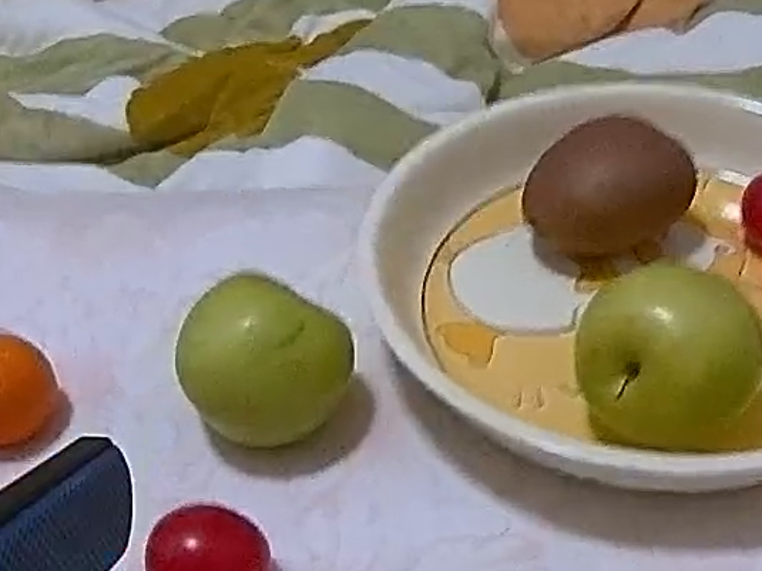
Q: Between the green apple at (264, 362) and the mandarin at (0, 390), which has the smaller pixel column number, counting from the image's left edge: the green apple at (264, 362) or the mandarin at (0, 390)?
A. the green apple
B. the mandarin
A: B
Q: Which vertical line of a 3x3 composition grid lies farther from the red fruit at (207, 561): left or right?
A. left
B. right
A: B
Q: Suppose the red fruit at (207, 561) and a cup placed at the exact middle of the image trade positions. Which way does the cup travel, left or right?
A. left
B. right
A: A
Q: If the green apple at (264, 362) is to end up where the mandarin at (0, 390) is now, must it go left or right in the camera view?
A. right
B. left
A: B
